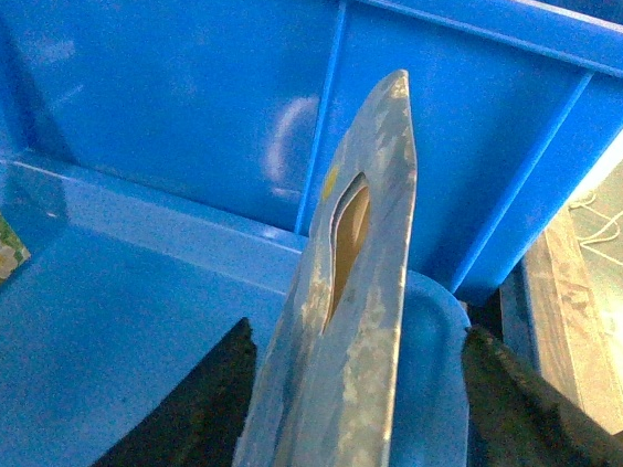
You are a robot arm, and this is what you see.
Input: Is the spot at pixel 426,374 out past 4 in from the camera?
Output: Yep
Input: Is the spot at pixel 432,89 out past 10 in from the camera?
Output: Nope
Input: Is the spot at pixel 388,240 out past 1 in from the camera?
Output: Yep
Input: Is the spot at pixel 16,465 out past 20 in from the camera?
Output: Nope
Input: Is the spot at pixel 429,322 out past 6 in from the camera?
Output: Yep
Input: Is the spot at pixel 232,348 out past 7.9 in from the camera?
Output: Nope
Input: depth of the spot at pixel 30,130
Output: 10.9 in
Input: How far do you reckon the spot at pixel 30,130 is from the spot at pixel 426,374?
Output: 10.8 in
